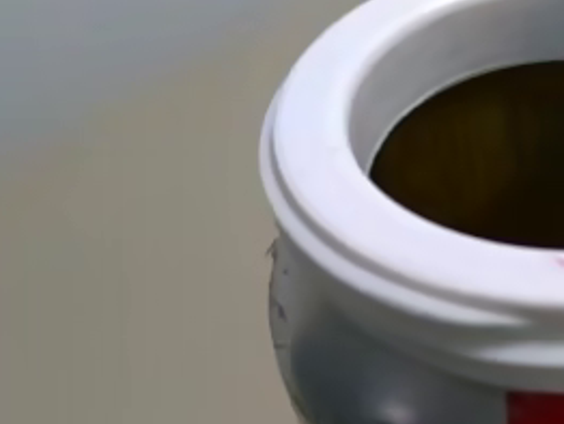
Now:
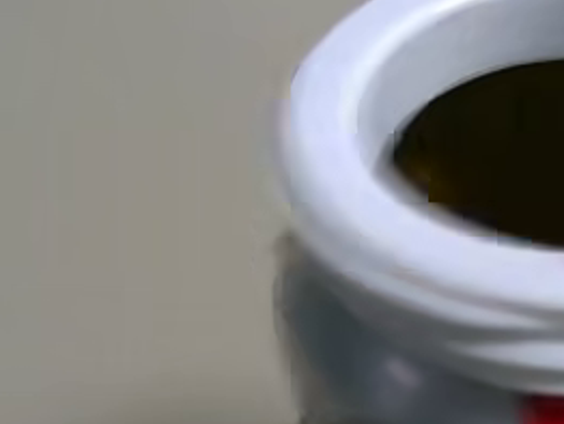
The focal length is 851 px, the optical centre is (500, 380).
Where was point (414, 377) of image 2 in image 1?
moved
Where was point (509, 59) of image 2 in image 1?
moved
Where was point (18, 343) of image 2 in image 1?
out of view
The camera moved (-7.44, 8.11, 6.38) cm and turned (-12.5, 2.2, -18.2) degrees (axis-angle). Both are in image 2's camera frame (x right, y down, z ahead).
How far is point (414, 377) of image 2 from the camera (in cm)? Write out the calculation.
Match in image 1: it moved, so can't triangulate
Depth by eye ≈ 6.2 cm
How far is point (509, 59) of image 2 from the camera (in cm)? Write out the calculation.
Match in image 1: it moved, so can't triangulate
Depth by eye ≈ 8.2 cm
